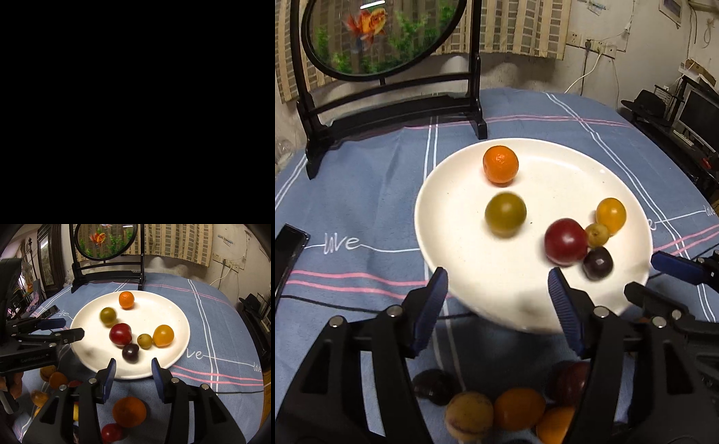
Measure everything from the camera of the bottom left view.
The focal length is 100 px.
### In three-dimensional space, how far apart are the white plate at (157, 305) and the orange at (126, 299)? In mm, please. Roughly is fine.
They're about 85 mm apart.

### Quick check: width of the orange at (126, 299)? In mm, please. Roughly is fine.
Looks like 40 mm.

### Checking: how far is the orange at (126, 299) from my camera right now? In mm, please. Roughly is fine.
Close to 251 mm.

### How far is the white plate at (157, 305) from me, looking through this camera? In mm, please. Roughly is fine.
Maybe 268 mm.

